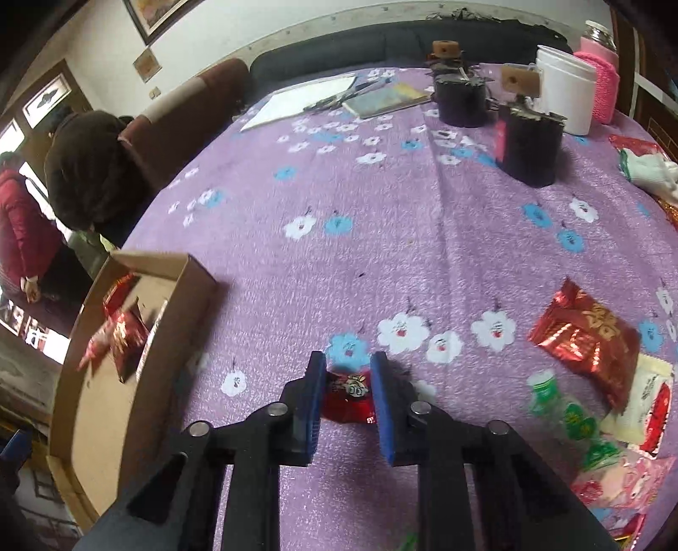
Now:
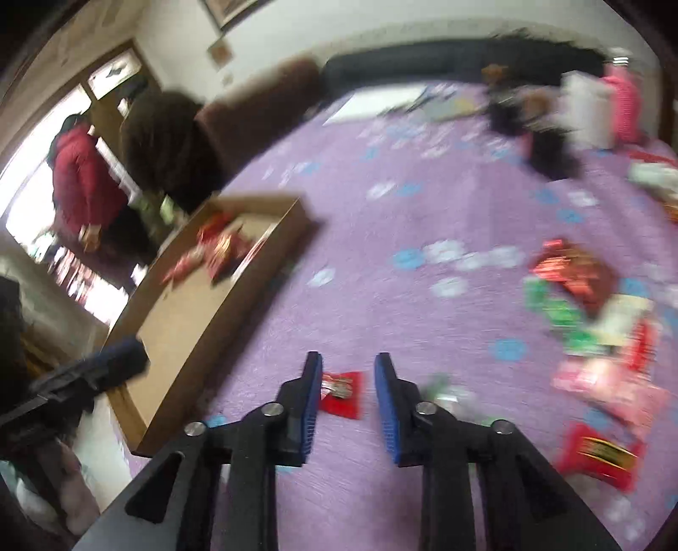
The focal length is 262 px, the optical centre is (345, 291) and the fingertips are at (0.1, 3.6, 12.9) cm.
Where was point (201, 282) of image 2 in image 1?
[114, 372]
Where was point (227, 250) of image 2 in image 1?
[124, 337]
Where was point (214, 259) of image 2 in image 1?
[115, 346]
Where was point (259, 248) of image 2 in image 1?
[152, 337]
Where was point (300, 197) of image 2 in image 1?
[189, 258]
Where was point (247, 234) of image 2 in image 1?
[146, 309]
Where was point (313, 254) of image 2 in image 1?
[219, 342]
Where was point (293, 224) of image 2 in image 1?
[192, 291]
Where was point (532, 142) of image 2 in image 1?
[504, 135]
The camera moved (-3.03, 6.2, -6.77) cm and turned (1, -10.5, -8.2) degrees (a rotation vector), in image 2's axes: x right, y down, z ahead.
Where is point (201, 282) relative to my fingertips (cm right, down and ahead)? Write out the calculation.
Match in image 1: (114, 372)
Lens distortion: too large to triangulate
Depth ≈ 27.8 cm
Right of the camera ≈ -17.2 cm
Down from the camera ≈ -1.1 cm
From the fingertips = (right, down, depth) - fingertips = (-17.2, -1.1, 27.8) - (0.1, 3.6, 12.9) = (-17.3, -4.7, 14.9) cm
Between the fingers? no
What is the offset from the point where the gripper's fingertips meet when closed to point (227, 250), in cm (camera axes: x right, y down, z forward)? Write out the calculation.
Match in image 1: (124, 337)
Lens distortion: too large to triangulate
Depth ≈ 25.9 cm
Right of the camera ≈ -12.8 cm
Down from the camera ≈ -4.4 cm
From the fingertips = (right, down, depth) - fingertips = (-12.8, -4.4, 25.9) - (0.1, 3.6, 12.9) = (-12.9, -8.0, 13.0) cm
Between the fingers? no
